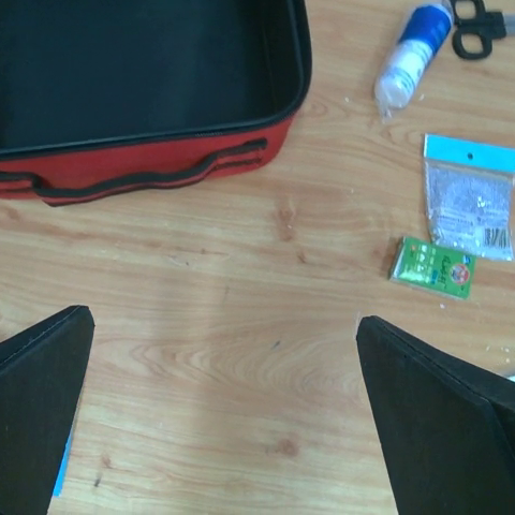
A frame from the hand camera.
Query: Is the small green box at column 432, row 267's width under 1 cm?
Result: No
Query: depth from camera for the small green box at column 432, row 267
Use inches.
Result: About 13.6 in
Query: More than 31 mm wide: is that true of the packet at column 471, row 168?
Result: Yes
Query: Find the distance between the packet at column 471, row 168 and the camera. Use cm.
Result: About 37.2 cm
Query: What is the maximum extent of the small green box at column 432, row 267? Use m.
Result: About 0.059 m
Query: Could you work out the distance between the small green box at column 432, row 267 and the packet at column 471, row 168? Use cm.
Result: About 9.4 cm
